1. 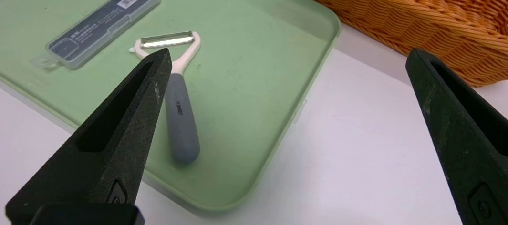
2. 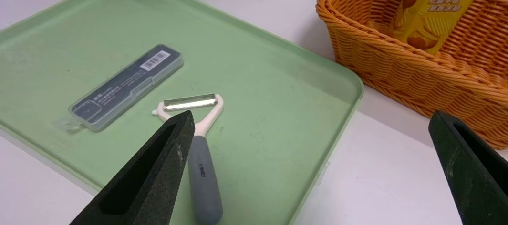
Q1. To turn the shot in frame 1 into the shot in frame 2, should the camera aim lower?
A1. no

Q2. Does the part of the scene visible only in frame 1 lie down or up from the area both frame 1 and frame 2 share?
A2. down

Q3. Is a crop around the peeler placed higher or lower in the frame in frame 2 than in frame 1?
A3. lower

